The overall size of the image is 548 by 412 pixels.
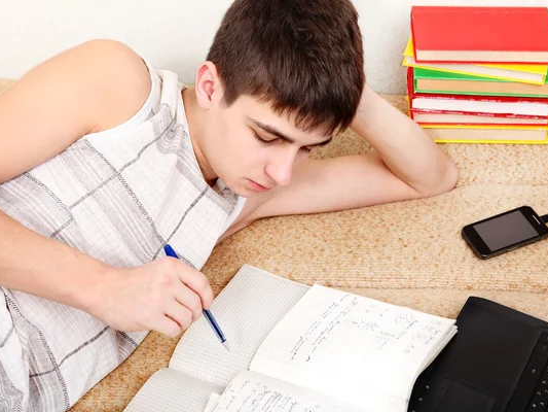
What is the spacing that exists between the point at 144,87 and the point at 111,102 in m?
0.07

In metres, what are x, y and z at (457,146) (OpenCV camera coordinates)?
(0.40, -0.13, 1.56)

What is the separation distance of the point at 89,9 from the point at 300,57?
0.76m

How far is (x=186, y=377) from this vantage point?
1.10 metres

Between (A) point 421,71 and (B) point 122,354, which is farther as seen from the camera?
(A) point 421,71

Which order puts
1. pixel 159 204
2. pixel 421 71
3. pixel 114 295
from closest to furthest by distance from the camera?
pixel 114 295
pixel 159 204
pixel 421 71

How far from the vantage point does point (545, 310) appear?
1.19 metres

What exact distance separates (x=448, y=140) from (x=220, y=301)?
665 mm

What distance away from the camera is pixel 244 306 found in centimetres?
120

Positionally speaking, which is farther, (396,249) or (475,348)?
(396,249)

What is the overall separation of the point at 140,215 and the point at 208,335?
231 mm

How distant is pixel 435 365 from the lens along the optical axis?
107 centimetres

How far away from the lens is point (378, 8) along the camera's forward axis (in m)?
1.59

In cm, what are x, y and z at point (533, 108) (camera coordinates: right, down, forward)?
(54, -20, 150)

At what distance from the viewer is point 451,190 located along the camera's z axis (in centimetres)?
150

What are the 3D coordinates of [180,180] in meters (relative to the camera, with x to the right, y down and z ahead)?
(-0.17, -0.05, 1.28)

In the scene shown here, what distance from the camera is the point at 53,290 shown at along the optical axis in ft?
3.39

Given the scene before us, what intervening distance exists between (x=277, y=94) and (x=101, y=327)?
0.47 m

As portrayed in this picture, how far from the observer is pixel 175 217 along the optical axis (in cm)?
127

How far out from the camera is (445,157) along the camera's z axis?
4.86 feet

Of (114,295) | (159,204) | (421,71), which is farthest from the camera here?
(421,71)

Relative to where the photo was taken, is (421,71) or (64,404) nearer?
(64,404)

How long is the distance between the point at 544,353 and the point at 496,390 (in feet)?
0.35
